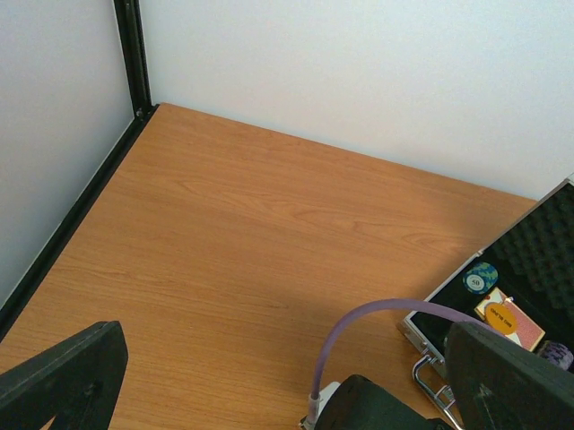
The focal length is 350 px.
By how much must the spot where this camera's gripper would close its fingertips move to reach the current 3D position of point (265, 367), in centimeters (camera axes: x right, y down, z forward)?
(-2.3, 15.7, 34.7)

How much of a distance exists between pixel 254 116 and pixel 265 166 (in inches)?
4.94

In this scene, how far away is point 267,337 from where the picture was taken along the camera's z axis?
0.466m

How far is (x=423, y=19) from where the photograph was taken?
1.762 ft

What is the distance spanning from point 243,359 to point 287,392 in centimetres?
6.7

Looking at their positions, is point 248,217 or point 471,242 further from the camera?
point 471,242

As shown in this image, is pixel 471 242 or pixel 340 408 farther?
pixel 471 242

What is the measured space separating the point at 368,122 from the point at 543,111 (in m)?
0.307

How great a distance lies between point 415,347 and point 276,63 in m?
0.519

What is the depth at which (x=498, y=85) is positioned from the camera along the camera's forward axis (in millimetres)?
597

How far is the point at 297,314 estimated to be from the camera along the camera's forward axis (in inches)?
19.46

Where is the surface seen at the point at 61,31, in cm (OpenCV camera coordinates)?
(-30.0, -25.0, 46.8)

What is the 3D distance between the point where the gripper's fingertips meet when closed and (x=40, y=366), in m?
0.056

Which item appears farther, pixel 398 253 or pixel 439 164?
pixel 439 164

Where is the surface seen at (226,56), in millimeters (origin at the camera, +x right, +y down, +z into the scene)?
(-103, -290, 631)

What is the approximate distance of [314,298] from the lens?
1.687ft

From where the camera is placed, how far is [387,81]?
620 millimetres

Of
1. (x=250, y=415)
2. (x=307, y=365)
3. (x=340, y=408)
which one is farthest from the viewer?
(x=307, y=365)

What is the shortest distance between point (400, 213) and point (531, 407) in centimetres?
61.9

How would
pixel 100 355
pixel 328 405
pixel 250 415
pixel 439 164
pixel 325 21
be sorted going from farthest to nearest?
pixel 439 164
pixel 325 21
pixel 250 415
pixel 328 405
pixel 100 355

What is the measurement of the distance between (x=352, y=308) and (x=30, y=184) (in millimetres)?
486

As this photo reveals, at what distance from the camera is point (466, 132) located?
673 mm

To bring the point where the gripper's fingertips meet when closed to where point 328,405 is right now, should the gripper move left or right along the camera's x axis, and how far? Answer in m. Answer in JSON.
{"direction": "right", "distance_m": 0.033}

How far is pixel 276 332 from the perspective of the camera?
0.473m

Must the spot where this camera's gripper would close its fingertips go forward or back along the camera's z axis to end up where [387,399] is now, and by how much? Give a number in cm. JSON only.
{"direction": "forward", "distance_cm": 12.9}

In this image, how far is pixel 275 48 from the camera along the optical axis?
23.86 inches

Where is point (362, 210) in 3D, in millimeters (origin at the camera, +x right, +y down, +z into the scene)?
(145, -13, 641)
